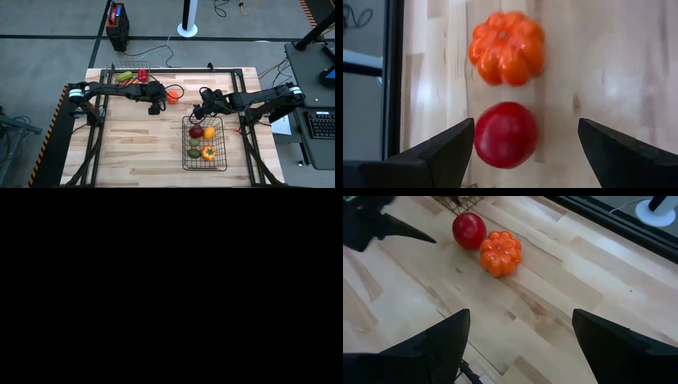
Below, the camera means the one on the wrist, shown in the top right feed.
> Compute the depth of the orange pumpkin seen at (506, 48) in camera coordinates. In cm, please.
The depth is 15.4 centimetres.
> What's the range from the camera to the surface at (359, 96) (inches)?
It's 66.1 inches away.
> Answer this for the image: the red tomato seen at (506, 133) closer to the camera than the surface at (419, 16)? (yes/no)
Yes.
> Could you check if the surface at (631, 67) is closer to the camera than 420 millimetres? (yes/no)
Yes.
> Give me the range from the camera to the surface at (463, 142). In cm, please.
Roughly 8.6 centimetres from the viewpoint.
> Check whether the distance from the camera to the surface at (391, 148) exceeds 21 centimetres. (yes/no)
Yes.
